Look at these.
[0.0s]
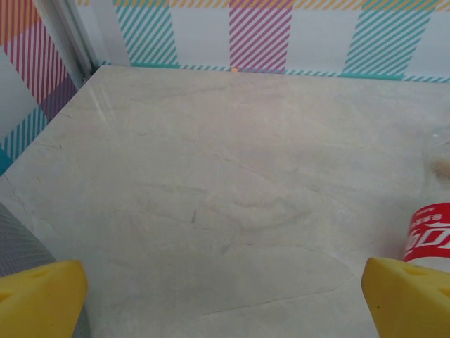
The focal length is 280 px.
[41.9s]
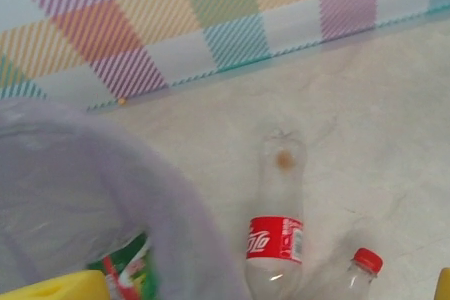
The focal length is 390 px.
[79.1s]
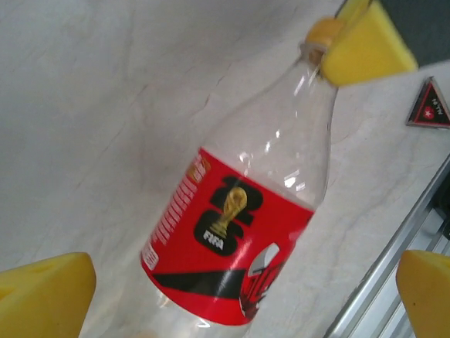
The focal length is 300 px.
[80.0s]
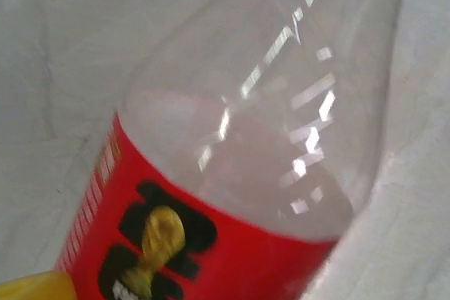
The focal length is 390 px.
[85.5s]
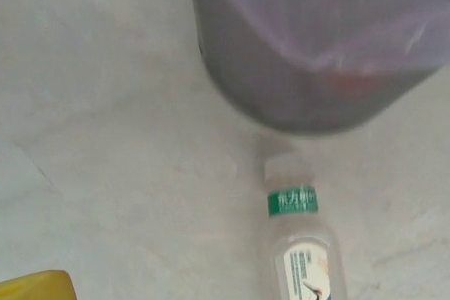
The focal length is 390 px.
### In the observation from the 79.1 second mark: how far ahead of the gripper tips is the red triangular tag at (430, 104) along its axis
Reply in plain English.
The gripper's remaining advance to be level with the red triangular tag at (430, 104) is 26.9 cm.

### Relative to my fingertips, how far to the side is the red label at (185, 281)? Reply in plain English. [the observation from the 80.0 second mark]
With respect to the gripper tips, the lateral displacement of the red label at (185, 281) is 1.7 cm to the left.

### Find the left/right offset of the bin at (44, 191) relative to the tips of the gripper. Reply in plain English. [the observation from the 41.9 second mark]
The side-to-side move that centers the gripper on the bin at (44, 191) is 18.2 cm to the left.

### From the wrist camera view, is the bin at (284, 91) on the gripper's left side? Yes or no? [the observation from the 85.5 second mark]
No

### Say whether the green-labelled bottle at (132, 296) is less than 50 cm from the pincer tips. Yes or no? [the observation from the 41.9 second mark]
Yes

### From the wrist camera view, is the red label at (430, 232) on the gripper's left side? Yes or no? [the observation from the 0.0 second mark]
No

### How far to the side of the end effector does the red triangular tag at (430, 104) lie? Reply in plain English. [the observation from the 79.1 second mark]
The lateral move that lines the hand up with the red triangular tag at (430, 104) is 21.7 cm to the right.

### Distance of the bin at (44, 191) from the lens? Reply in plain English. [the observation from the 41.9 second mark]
The depth at the bin at (44, 191) is 31.6 cm.

